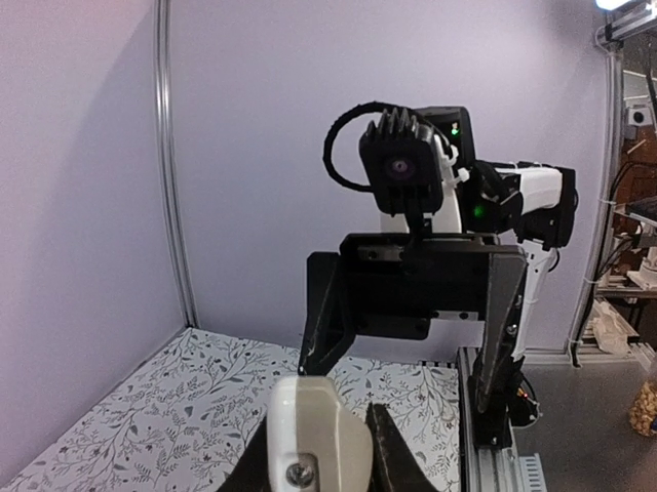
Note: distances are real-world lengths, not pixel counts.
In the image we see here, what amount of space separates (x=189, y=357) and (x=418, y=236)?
742 mm

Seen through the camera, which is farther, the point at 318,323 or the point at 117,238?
the point at 117,238

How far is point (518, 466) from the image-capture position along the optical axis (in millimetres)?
431

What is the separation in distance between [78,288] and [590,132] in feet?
3.579

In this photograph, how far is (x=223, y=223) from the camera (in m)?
0.844

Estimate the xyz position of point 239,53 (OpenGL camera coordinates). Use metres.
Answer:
(-0.196, 0.429, -0.705)

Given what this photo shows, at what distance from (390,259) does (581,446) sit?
59.2 cm

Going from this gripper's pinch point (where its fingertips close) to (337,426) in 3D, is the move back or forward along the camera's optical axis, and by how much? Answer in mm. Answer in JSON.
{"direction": "back", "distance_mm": 33}

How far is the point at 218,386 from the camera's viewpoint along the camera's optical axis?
0.673 meters

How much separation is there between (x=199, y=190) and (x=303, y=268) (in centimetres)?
32.6

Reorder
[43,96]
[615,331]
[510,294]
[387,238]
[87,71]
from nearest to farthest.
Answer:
1. [510,294]
2. [387,238]
3. [43,96]
4. [87,71]
5. [615,331]

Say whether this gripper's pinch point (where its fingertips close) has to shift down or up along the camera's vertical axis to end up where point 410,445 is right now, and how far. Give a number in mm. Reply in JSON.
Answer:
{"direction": "down", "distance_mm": 296}

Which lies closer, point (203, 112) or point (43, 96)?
point (43, 96)

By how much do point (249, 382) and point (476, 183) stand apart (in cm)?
61.6

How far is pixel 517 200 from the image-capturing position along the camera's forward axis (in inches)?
11.32

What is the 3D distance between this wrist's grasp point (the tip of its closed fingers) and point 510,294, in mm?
113

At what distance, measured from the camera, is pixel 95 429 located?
510 mm

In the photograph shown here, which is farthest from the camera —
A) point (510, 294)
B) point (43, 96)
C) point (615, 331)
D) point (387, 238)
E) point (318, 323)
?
point (615, 331)

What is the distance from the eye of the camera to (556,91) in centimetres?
55.6

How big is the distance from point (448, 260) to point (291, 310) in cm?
71.2

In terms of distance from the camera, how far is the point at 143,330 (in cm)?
77.0

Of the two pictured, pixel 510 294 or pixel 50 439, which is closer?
pixel 510 294

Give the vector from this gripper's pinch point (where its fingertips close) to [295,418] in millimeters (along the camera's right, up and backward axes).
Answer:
(-6, 18, 33)

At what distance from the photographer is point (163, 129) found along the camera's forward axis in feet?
2.595

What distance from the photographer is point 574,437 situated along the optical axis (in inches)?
18.08

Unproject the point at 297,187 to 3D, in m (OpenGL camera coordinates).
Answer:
(-0.063, 0.121, -0.765)

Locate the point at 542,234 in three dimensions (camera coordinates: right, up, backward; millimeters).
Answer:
(326, 11, -458)
